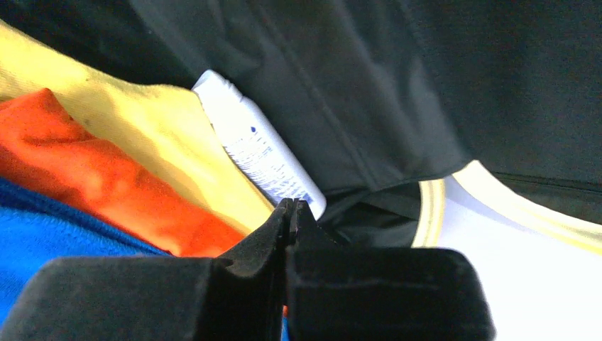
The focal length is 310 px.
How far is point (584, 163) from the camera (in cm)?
19.4
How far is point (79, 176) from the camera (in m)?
0.143
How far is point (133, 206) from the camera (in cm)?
16.2
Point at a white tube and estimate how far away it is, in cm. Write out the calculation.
Location: (258, 150)
Edge pixels: (236, 164), (277, 133)
Size in pixels = sqrt((277 - 236)^2 + (164 - 133)^2) = 51 px
Physical size: about 4.1 cm
Depth = focal length * physical size / size in pixels = 310 * 4.1 / 51 = 24.9 cm
